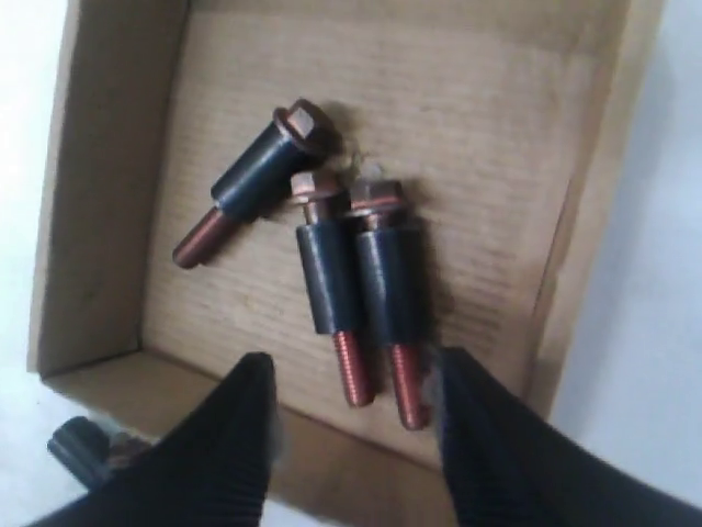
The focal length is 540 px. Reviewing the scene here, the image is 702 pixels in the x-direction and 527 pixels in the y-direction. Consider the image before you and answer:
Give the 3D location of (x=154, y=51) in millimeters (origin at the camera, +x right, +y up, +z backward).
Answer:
(-69, 66, -188)

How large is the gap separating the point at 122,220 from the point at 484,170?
0.417 feet

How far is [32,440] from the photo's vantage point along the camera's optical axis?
0.25 metres

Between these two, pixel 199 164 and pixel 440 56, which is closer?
pixel 440 56

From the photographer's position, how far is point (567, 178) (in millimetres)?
148

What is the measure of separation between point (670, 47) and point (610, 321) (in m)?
0.07

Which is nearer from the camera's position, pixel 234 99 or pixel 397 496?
pixel 397 496

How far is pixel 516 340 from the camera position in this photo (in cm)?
15.7

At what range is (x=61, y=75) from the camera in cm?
16.6

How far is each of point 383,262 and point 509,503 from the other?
0.285ft

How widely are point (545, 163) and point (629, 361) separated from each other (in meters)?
0.06

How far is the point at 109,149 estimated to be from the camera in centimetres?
18.3

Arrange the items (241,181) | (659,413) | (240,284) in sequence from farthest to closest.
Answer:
(240,284) → (241,181) → (659,413)

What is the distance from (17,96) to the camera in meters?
0.24

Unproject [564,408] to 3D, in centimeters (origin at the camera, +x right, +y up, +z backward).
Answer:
(6.0, -4.8, -15.4)

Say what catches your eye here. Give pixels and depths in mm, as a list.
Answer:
- box wall [104,187]: 185 mm

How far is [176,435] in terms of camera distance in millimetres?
83

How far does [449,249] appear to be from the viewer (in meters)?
0.16
